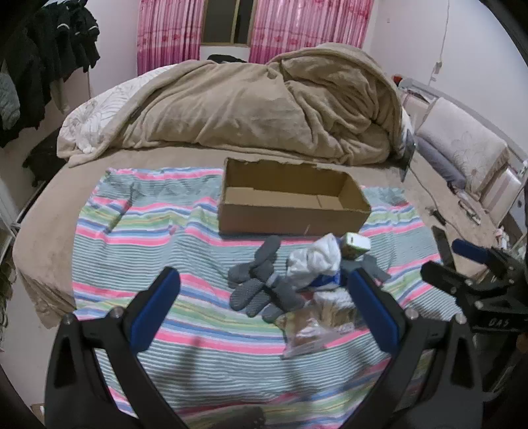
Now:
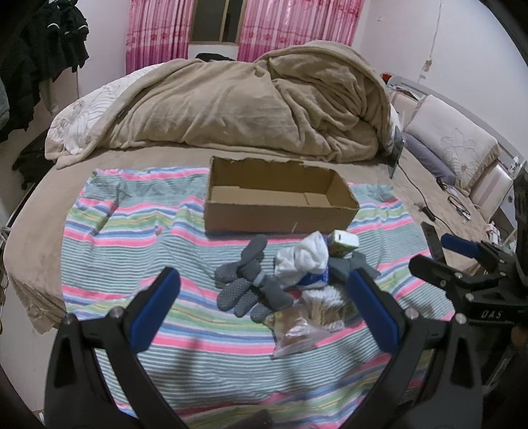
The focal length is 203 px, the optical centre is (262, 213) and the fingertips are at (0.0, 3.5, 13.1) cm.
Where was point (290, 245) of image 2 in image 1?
[303, 247]
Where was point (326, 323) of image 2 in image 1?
[336, 325]
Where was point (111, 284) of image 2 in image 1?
[123, 282]
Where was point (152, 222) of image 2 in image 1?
[166, 222]
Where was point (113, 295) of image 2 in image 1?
[125, 293]
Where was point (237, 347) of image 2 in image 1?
[248, 347]
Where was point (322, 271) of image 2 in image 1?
[334, 273]
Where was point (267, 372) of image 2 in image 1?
[276, 372]
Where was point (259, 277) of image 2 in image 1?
[271, 278]
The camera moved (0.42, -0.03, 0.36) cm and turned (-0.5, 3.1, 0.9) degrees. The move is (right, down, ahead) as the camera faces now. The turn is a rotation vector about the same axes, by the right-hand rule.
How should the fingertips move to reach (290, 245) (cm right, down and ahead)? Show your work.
Same point in image 1: (303, 247)
Lens distortion: small
With the camera's turn undone = (303, 247) rotated by (0.5, -3.1, -0.9) degrees = (292, 244)
Parallax in x = 292 - 290 = 2 px, too small to triangulate
Depth ≈ 32.5 cm
Right of the camera = (x - centre x) × depth / focal length = (290 - 262) × 32.5 / 203 = 4.5 cm
Down from the camera = (y - centre y) × depth / focal length = (245 - 213) × 32.5 / 203 = 5.1 cm
Offset = (right, down, depth) - fingertips = (4.5, 5.1, 32.5) - (0.0, 3.5, 13.1) = (4.5, 1.6, 19.4) cm
Between the fingers? no
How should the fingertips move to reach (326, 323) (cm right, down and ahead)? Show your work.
Same point in image 1: (336, 325)
Lens distortion: too large to triangulate
Depth ≈ 23.7 cm
Right of the camera ≈ 8.8 cm
Down from the camera ≈ 15.1 cm
Offset = (right, down, depth) - fingertips = (8.8, 15.1, 23.7) - (0.0, 3.5, 13.1) = (8.8, 11.6, 10.6) cm
Between the fingers? no
